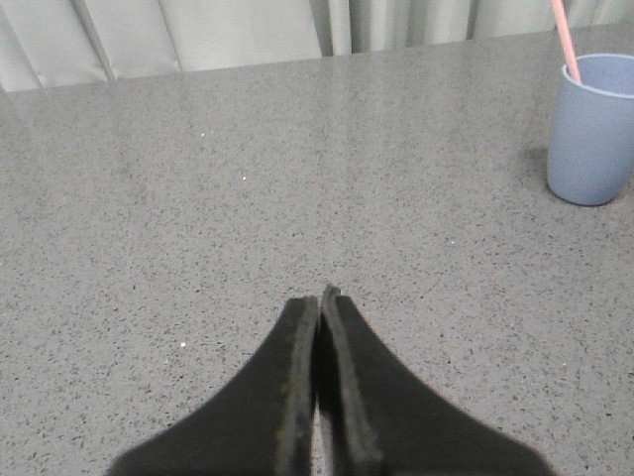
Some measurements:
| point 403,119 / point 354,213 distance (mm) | 172 |
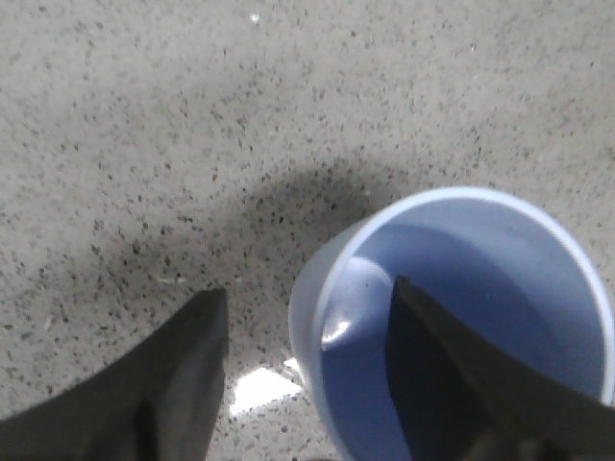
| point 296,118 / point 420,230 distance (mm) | 86 |
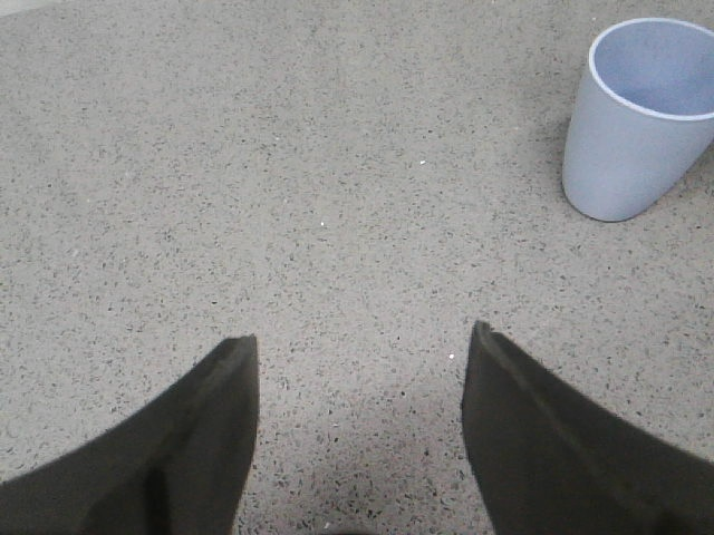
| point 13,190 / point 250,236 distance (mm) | 185 |
